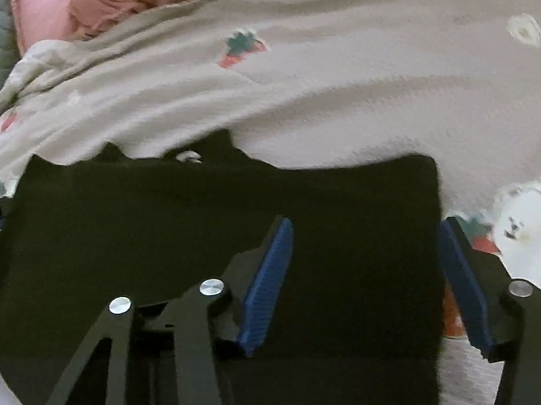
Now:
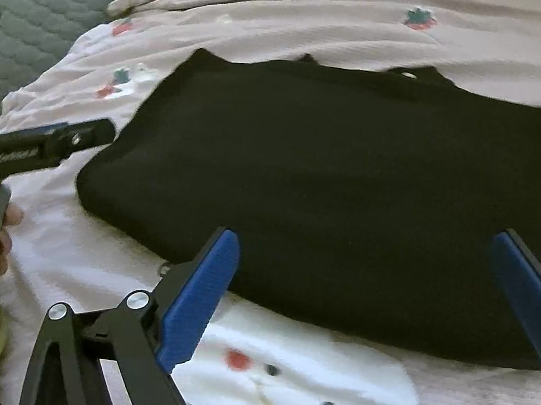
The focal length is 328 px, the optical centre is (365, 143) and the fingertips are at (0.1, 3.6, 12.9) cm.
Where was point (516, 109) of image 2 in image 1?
[325, 179]
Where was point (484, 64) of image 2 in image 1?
[309, 99]
